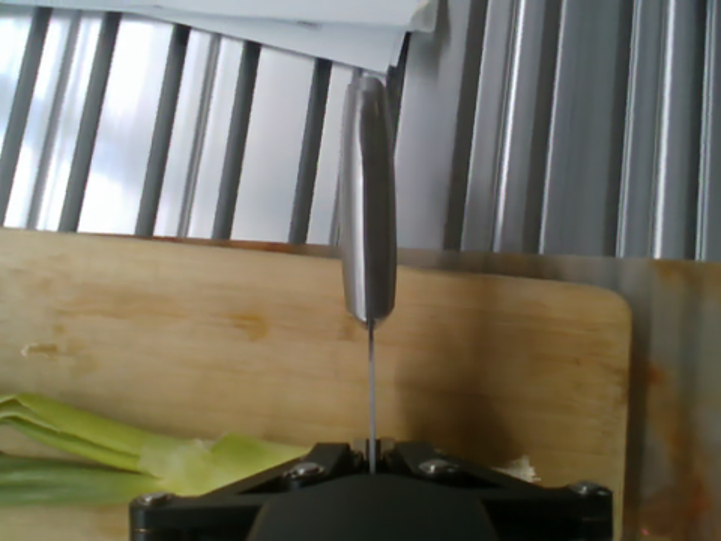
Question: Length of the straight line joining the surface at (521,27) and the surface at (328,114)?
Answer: 11.6 centimeters

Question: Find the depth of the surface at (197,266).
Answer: 33.6 centimeters

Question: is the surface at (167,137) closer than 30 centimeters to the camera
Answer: Nope

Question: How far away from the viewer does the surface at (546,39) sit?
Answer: 36.5 centimeters

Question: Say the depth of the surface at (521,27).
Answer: 36.7 centimeters

